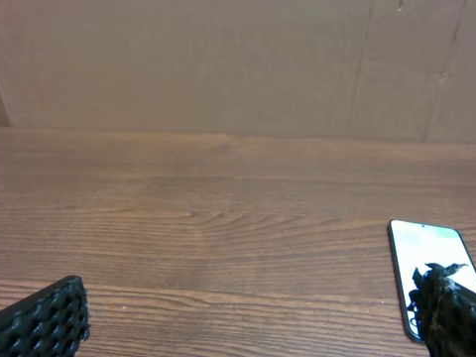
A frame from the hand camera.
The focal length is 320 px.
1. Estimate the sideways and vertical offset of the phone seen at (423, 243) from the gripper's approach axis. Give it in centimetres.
right 20 / down 14
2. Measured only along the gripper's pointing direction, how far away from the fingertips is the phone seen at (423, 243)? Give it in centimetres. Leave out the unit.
21
